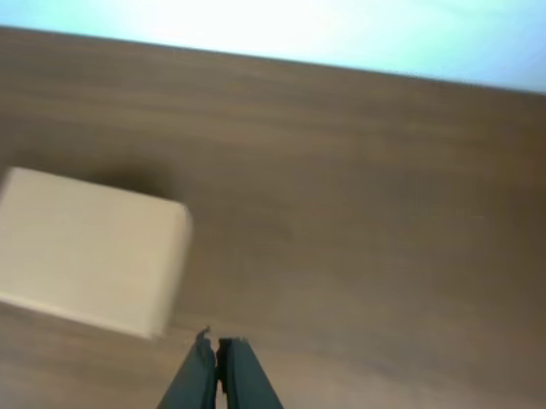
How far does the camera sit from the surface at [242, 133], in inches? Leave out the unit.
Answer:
23.9
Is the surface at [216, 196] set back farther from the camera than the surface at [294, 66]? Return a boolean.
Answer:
false
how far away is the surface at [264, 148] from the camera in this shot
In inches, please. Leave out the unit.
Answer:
23.7
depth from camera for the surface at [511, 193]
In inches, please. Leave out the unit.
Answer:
24.2
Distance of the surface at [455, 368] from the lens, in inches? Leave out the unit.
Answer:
20.7
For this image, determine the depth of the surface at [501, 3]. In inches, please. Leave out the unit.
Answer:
21.3
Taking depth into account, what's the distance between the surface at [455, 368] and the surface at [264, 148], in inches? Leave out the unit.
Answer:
13.9
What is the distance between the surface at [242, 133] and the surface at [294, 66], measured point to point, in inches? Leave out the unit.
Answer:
5.5
